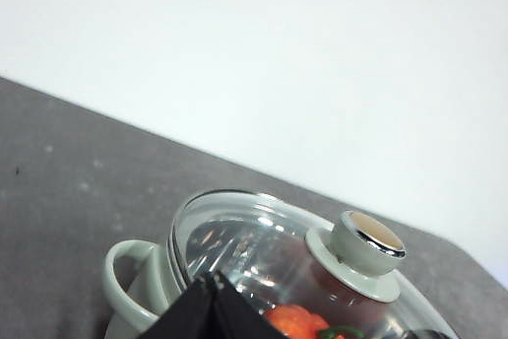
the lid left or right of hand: right
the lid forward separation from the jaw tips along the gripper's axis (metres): 0.247
